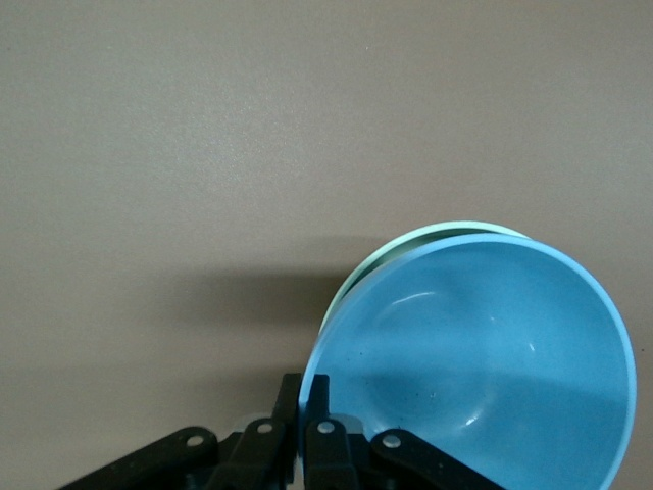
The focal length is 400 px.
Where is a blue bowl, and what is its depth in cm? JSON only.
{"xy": [482, 344], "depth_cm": 19.6}
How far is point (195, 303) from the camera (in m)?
0.216
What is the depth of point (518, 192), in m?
0.228
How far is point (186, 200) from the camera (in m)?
0.210
